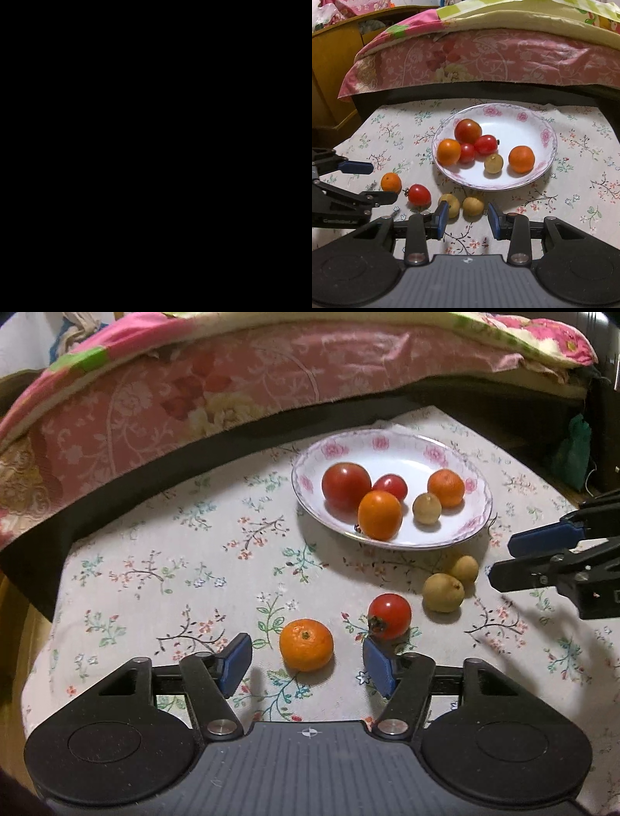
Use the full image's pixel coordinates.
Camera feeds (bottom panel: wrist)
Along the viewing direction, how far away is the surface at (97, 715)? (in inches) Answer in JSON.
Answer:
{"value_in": 2.0}
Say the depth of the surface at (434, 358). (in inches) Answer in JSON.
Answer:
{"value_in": 12.5}
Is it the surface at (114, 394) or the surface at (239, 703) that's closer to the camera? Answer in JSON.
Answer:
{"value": "surface at (239, 703)"}
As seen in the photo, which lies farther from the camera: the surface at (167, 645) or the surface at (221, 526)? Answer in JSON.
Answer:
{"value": "surface at (221, 526)"}
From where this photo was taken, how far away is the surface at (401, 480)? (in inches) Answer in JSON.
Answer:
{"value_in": 9.0}
